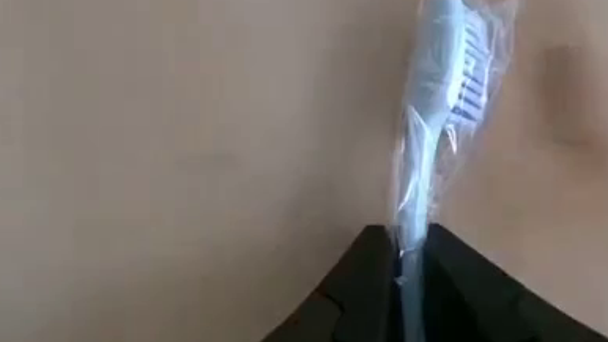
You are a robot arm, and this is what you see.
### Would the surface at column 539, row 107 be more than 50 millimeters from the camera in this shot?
Yes.

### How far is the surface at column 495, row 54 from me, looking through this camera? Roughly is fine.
Estimated at 106 millimeters.

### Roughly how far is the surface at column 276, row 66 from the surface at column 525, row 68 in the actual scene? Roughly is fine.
My estimate is 54 millimeters.

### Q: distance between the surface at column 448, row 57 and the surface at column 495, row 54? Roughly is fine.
Straight line: 13 millimeters.

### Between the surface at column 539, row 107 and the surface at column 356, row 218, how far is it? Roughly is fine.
About 47 millimeters.

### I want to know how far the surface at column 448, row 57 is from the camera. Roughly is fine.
Roughly 102 millimeters.

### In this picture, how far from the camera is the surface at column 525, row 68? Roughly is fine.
Roughly 106 millimeters from the viewpoint.

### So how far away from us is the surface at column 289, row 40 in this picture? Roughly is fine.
103 millimeters or so.

